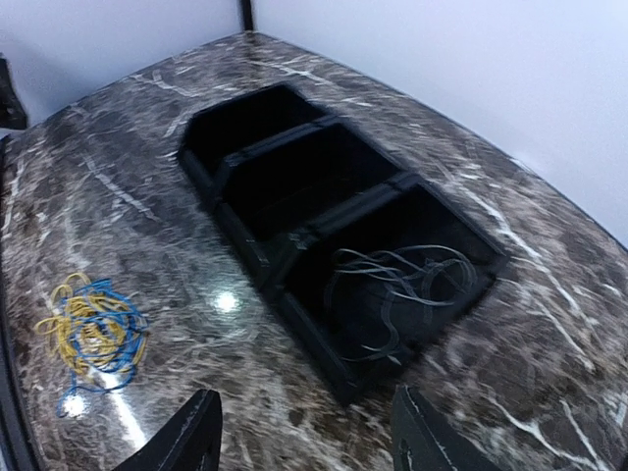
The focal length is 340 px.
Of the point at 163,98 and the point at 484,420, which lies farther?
the point at 163,98

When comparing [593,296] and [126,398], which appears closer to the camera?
[126,398]

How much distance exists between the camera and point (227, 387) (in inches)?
10.43

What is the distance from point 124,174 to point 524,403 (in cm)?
56.7

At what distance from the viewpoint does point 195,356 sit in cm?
28.2

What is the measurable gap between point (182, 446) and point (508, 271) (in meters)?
0.366

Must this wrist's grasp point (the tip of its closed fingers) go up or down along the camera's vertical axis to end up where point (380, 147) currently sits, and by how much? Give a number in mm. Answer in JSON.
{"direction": "up", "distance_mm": 143}

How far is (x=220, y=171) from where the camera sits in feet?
1.086

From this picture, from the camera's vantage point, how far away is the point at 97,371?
0.267m

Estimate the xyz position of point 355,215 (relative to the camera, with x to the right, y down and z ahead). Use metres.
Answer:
(0.042, -0.017, 0.273)

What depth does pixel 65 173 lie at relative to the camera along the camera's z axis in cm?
45.8

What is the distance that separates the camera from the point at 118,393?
0.255 metres

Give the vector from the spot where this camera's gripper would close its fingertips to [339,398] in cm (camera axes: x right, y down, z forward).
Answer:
(2.5, 6.8, 13.5)

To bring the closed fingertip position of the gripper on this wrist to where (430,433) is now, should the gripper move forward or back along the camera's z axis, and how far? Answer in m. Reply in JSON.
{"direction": "back", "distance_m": 0.028}

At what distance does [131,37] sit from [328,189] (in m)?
0.694

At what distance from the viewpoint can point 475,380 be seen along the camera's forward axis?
0.847ft

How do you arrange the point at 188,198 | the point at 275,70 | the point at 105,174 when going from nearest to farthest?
the point at 188,198 → the point at 105,174 → the point at 275,70

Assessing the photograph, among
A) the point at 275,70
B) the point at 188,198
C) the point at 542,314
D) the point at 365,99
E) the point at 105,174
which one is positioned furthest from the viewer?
the point at 275,70

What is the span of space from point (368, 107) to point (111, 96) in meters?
0.548

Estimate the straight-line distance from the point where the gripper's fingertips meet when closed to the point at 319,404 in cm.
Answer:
18.3

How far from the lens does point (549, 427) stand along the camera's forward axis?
0.718 ft

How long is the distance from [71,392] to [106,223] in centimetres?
21.9

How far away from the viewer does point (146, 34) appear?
689 millimetres

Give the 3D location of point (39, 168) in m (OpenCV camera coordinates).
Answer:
(-0.485, -0.125, 0.475)

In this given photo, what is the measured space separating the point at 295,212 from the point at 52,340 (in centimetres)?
31.5

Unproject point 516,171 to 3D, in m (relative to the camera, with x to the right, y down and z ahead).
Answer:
(0.315, -0.097, 0.427)

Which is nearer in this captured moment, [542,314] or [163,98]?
[542,314]
